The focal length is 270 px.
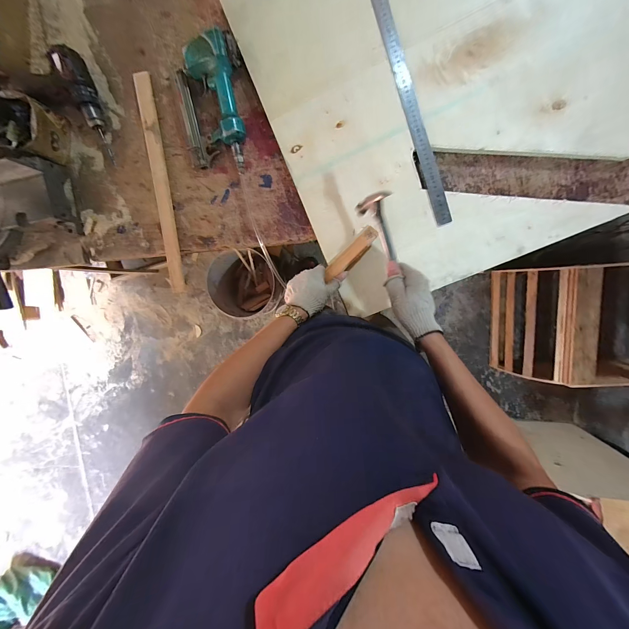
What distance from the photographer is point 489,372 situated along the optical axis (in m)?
1.303

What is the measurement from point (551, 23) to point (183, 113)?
731 mm

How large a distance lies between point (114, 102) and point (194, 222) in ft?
0.980

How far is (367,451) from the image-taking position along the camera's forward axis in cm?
23.0

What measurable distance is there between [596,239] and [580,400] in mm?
736

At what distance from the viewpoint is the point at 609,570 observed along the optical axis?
7.11 inches

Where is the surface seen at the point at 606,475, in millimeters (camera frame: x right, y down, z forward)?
(1018, 560, 945)

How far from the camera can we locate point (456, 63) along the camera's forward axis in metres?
0.519

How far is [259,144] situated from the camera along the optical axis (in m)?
0.597

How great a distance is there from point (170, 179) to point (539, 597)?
0.787m

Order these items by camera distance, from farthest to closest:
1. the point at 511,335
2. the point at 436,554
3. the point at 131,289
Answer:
the point at 131,289 → the point at 511,335 → the point at 436,554

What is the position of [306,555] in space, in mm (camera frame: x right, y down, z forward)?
(-4, 126, 141)

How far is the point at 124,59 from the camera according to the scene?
57.5cm

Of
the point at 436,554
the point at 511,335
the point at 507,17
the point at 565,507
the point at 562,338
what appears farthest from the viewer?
the point at 511,335

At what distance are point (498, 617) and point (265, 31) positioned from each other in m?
0.836

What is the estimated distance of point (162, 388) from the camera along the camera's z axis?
1451 millimetres

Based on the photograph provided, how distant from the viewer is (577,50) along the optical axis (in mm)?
511

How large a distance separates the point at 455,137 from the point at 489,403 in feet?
1.668

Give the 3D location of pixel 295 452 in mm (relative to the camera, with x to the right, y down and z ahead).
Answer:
(-16, 116, 228)

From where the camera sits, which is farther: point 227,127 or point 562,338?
point 562,338

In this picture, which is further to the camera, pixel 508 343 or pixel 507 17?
pixel 508 343

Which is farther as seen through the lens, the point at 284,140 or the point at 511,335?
the point at 511,335

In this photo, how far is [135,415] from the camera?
1.524 metres
